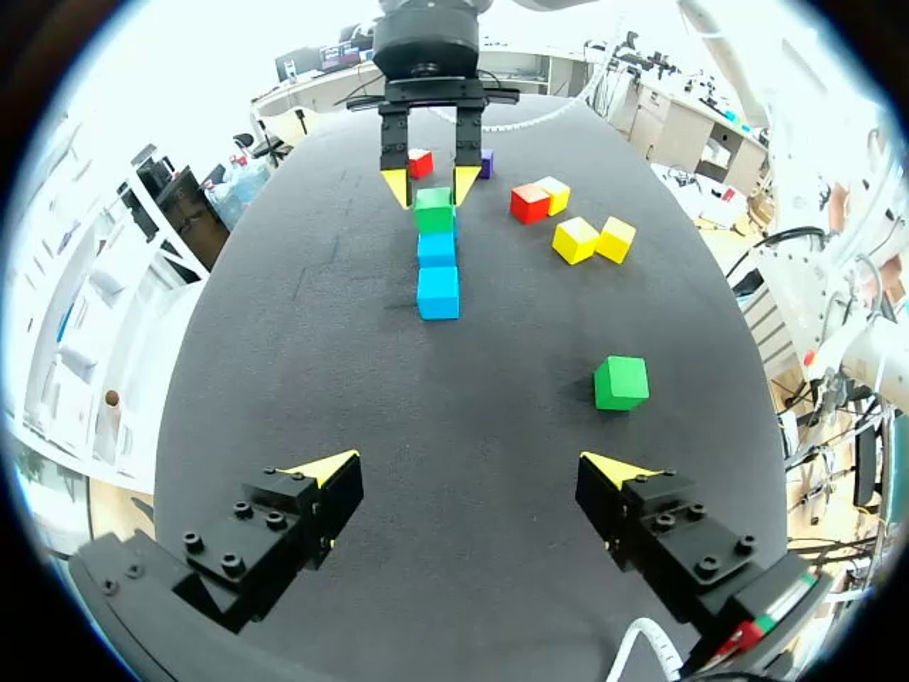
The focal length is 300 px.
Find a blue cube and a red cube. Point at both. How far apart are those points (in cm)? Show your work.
Blue cube: pixel (436, 284), depth ≈ 22.4 cm
Red cube: pixel (529, 199), depth ≈ 27.2 cm
Gap in the image plane ≈ 13.3 cm
Depth gap = 27.2 - 22.4 = 4.8 cm
Straight-line distance = √(gap in the image plane² + depth gap²) = √(13.3² + 4.8²) = 14.1 cm
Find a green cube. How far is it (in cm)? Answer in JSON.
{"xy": [433, 206], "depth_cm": 22.3}
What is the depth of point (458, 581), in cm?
15.3
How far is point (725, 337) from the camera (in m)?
0.228
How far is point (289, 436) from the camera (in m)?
0.199
